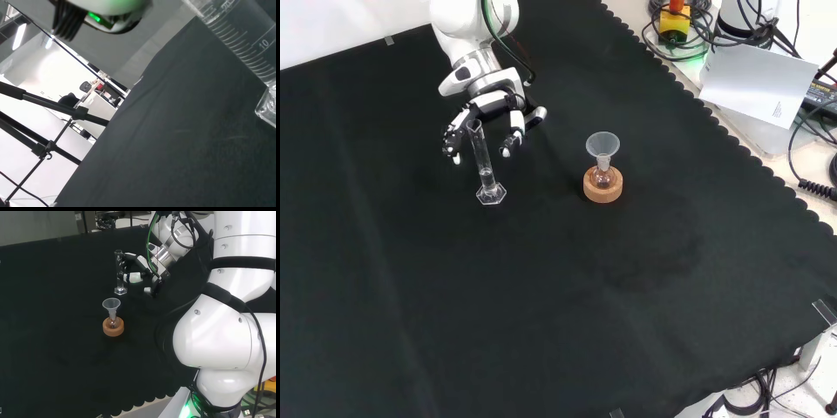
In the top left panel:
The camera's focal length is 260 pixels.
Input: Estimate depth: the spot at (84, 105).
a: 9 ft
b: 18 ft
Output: a
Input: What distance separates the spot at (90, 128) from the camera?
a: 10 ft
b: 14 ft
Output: a
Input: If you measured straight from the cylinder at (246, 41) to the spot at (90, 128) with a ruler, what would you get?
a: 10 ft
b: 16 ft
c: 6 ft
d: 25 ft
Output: a
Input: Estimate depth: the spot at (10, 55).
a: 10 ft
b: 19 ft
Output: b
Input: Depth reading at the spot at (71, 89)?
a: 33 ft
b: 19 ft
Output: b
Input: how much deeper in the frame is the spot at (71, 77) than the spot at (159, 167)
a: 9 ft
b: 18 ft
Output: b
